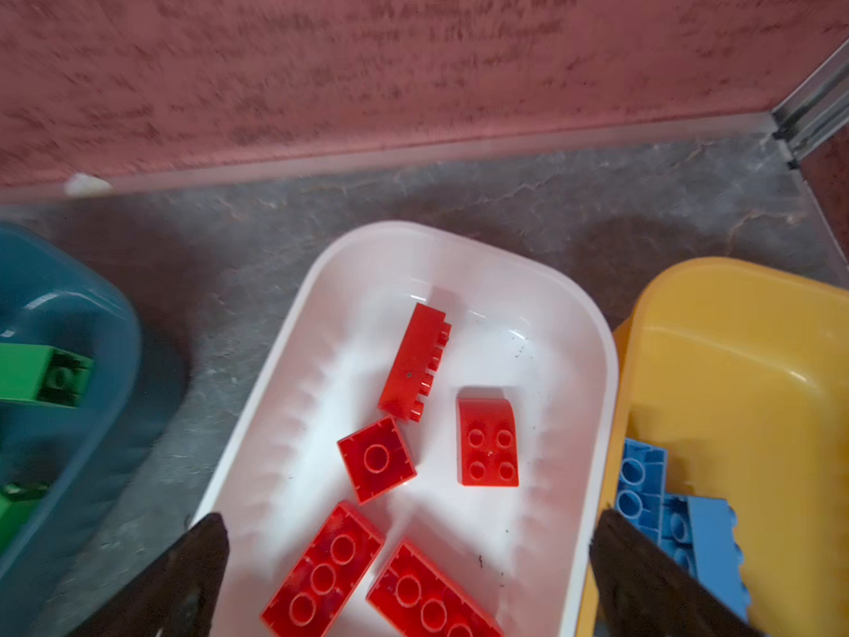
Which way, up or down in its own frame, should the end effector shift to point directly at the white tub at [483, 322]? down
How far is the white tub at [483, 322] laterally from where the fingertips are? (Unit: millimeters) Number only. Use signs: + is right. 56
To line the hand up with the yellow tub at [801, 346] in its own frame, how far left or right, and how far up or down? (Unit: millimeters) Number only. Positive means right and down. (237, 23)
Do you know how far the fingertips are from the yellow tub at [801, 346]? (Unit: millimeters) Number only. 270
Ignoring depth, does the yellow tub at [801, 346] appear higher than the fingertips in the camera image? yes
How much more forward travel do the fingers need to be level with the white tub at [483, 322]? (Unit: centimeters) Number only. 16
